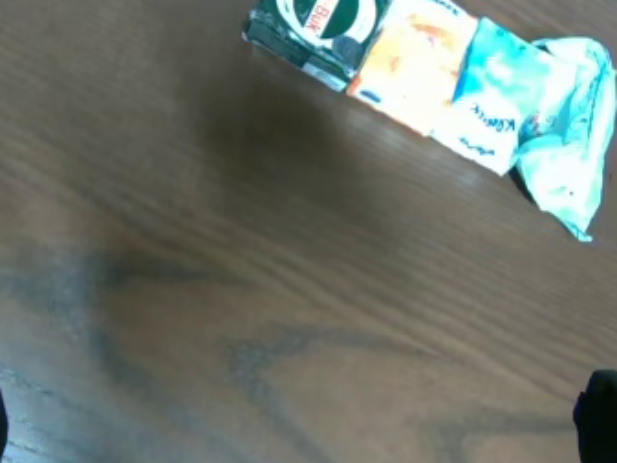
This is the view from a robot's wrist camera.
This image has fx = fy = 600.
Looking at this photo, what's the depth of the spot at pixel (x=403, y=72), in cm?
30.6 cm

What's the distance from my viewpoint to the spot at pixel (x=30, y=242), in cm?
25.8 cm

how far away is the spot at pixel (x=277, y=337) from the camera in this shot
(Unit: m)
0.285 m

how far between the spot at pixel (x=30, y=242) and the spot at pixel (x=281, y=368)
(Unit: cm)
12.7 cm

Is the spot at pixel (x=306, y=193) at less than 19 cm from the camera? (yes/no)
no

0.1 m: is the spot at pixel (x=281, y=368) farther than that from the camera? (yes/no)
yes

